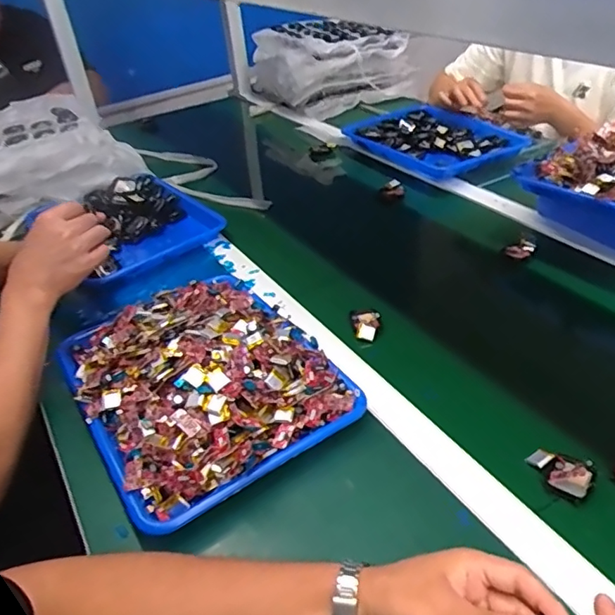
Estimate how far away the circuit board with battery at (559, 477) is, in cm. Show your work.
Edge pixels: (524, 459), (595, 477)
Real size: about 6.7 cm
Size in the image = sqrt((595 - 524)^2 + (477 - 459)^2) = 73 px
Focal length: about 560 px
Distance from the camera = focal length * real size / size in the image = 560 * 6.7 / 73 = 51.4 cm
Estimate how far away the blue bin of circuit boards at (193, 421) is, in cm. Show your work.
Edge pixels: (128, 516), (362, 392)
Real size: about 29.3 cm
Size in the image = sqrt((362 - 128)^2 + (516 - 392)^2) = 265 px
Distance from the camera = focal length * real size / size in the image = 560 * 29.3 / 265 = 61.9 cm
